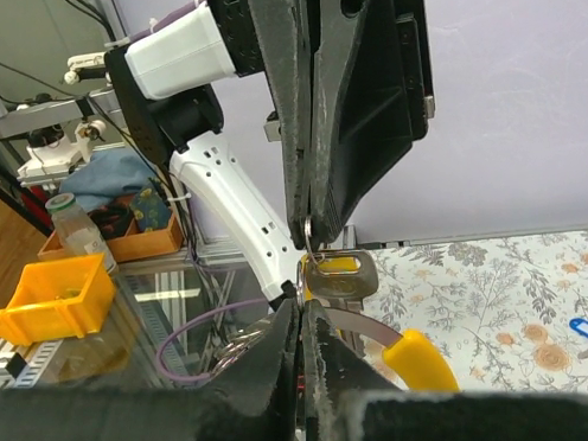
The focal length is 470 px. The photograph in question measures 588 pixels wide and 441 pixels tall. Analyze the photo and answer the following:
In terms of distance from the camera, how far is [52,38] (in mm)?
2227

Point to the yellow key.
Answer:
[307, 274]

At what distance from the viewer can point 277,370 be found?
0.283 ft

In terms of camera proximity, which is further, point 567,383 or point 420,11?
point 567,383

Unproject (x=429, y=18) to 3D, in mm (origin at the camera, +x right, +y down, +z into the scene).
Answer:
(185, -274, 641)

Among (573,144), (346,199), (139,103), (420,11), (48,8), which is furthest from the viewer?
(48,8)

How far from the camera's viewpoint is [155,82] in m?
0.445

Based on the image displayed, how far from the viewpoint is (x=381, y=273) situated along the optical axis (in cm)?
72.1

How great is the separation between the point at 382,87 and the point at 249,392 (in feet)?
0.463

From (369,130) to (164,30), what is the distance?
295 millimetres

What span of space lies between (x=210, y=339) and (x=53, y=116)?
0.420 meters

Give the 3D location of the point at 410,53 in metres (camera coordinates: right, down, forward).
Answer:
(0.046, -0.065, 0.184)

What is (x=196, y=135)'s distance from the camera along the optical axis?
1.656 feet

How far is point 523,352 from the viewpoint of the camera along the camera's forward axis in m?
0.546

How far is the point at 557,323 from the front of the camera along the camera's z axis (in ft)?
1.883

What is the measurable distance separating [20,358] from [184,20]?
0.588 m

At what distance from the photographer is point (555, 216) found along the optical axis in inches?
30.81

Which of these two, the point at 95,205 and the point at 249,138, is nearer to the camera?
the point at 249,138
